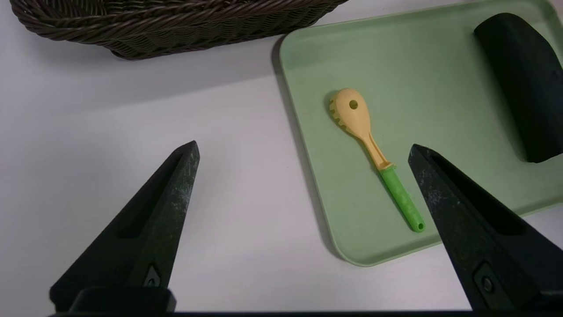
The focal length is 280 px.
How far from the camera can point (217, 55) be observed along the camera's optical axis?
0.322 metres

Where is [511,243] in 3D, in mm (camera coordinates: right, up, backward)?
(60, -21, -73)

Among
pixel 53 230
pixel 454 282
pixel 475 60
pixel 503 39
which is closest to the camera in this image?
pixel 53 230

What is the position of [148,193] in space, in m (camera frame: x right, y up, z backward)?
(-0.042, -0.011, -0.089)

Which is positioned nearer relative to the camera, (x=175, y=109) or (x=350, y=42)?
(x=175, y=109)

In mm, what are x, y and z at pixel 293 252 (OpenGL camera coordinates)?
(13, -93, -284)

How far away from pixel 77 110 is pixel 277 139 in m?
0.210

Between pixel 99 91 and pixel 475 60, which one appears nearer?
pixel 99 91

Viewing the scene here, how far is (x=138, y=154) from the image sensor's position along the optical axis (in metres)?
0.289

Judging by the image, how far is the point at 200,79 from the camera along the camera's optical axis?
0.313 meters

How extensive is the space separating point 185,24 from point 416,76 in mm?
267

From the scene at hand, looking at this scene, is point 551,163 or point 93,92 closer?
point 93,92

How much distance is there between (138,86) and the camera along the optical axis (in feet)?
0.997

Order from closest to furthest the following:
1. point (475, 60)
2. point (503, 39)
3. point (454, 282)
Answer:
1. point (454, 282)
2. point (503, 39)
3. point (475, 60)

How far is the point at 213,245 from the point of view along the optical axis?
27.8 centimetres

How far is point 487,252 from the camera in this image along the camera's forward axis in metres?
0.077

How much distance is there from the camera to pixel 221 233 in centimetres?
28.1

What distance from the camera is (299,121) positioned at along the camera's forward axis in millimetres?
306

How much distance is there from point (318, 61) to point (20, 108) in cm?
31.9

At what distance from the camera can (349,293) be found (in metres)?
0.281

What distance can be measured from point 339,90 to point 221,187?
0.165 meters

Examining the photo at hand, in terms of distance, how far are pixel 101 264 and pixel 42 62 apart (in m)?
0.339

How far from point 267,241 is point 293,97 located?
0.155 m
